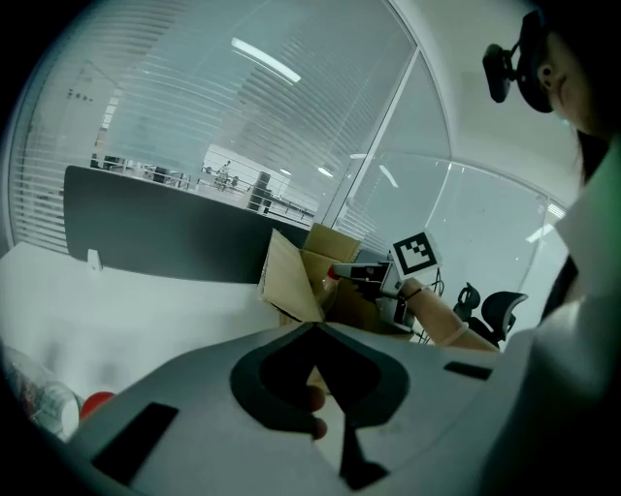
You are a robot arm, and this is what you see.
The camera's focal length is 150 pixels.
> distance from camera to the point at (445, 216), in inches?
Roughly 47.4in from the viewpoint.
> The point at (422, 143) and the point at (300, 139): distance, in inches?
They're about 35.7in apart.
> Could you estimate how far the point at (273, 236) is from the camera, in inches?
12.9in.
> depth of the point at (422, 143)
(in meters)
Somewhere near 0.715m.
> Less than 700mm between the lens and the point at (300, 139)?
Yes
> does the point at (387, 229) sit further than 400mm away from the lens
Yes
